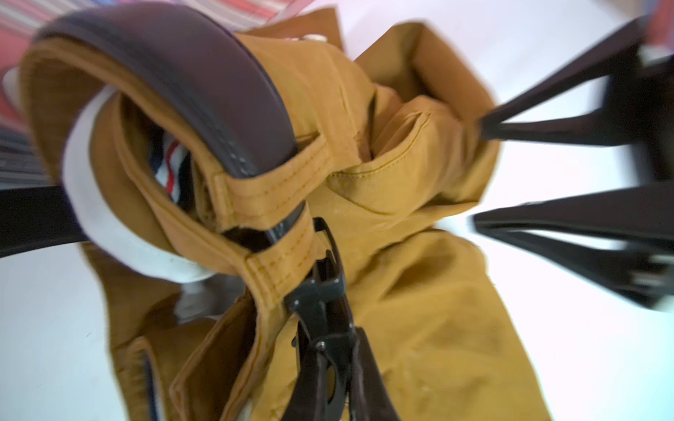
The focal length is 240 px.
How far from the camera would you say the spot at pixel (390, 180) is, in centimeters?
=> About 14.7 cm.
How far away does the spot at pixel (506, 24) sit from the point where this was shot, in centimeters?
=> About 38.0 cm.
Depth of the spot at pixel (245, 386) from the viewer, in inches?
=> Estimated at 3.3 in.
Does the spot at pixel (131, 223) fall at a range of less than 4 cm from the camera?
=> no
